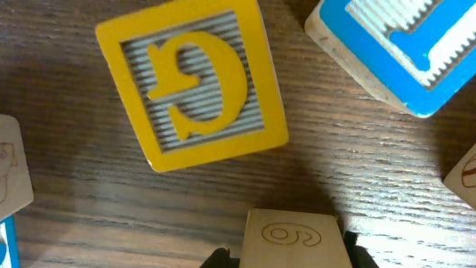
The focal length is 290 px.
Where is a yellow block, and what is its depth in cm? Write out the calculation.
Location: (186, 50)
Endpoints: (121, 98), (271, 63)
Apparent size = sqrt((271 - 121)^2 + (98 - 63)^2) = 154 px
True size ≈ 3.3 cm
Depth = focal length * true size / apparent size = 290 * 3.3 / 154 = 6.2 cm
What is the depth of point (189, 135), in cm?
6.4
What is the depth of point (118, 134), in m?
0.094
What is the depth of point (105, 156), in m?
0.096
